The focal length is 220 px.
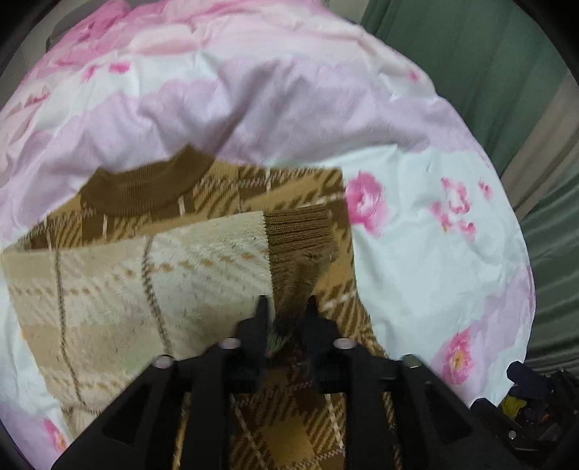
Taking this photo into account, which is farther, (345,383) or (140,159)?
(140,159)

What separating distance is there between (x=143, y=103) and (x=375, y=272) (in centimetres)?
27.9

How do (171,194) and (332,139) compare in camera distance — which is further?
(332,139)

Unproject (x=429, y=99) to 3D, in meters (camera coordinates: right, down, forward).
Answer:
(0.275, -0.281, 0.294)

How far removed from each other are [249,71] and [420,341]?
0.31 meters

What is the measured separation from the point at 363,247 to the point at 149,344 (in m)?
0.19

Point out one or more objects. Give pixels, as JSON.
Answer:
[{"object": "brown plaid sweater", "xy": [297, 188]}, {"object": "cream plaid sleeve", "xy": [144, 274]}]

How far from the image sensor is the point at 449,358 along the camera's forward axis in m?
0.19

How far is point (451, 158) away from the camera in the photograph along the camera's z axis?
0.911 ft

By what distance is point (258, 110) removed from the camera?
0.591 feet

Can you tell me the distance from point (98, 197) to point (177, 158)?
0.282 ft

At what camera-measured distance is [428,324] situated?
190 millimetres

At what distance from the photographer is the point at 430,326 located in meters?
0.19

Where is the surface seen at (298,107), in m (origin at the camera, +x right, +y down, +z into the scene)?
(0.011, -0.131, 0.182)

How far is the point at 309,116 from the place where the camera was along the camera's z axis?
0.616ft

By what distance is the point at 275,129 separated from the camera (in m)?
0.19

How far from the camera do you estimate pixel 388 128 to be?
207 mm

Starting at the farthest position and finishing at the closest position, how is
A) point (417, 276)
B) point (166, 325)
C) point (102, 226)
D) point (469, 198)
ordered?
point (469, 198) → point (417, 276) → point (102, 226) → point (166, 325)
